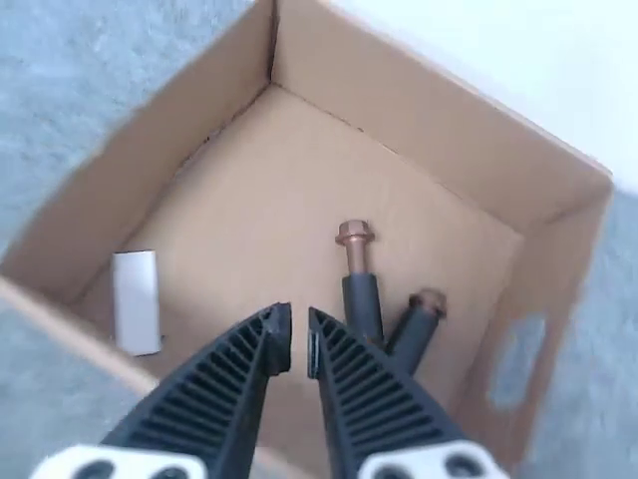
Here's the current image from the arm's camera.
Query: Looking at this photo, what's the depth of the white label at (135,300)?
Options: 21 cm | 15 cm
Result: 21 cm
Query: At what distance from the camera does point (506,208) appear?
Options: 54 cm | 26 cm
Result: 26 cm
Query: How far away does point (468,206) sit from the point where this was shot?
Options: 27 cm | 19 cm
Result: 27 cm
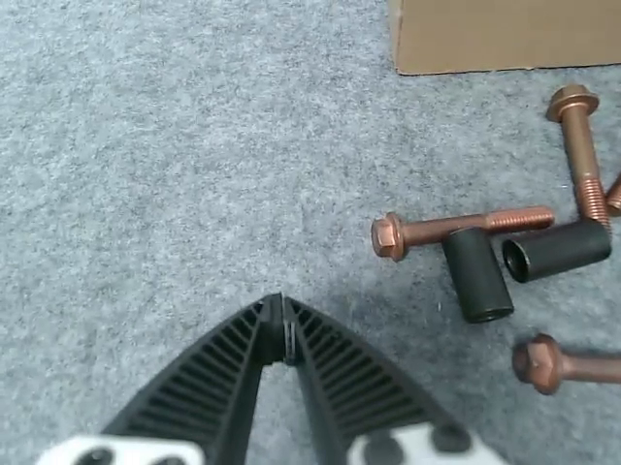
Query: Looking at this photo, what's the depth of point (301,120)?
Options: 23 cm | 13 cm
Result: 23 cm
Query: At what distance from the camera does the bolt at (445,228) appear?
Options: 18 cm | 10 cm
Result: 18 cm
Query: How far away does point (273,401) sit from the point where this was shot?
Options: 17 cm | 8 cm
Result: 17 cm
